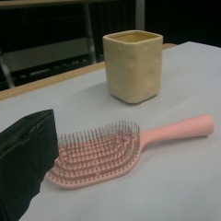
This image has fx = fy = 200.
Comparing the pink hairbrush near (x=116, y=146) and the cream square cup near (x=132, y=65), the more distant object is the cream square cup.
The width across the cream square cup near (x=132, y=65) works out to 3.9 in.
